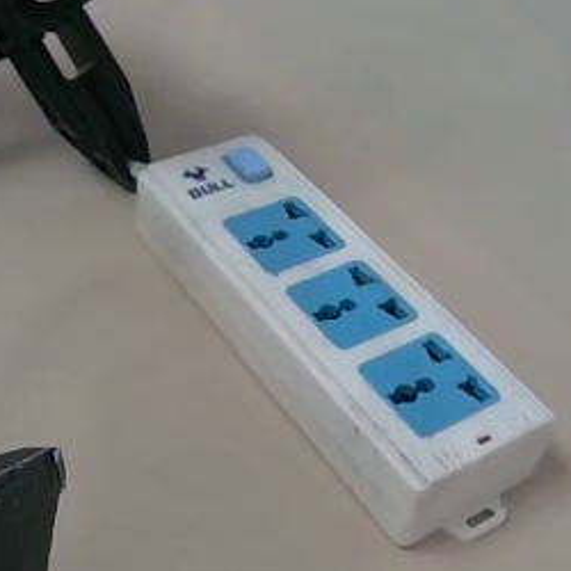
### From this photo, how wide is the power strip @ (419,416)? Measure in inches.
2.5 in.

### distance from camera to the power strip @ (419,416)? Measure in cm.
28.3 cm.

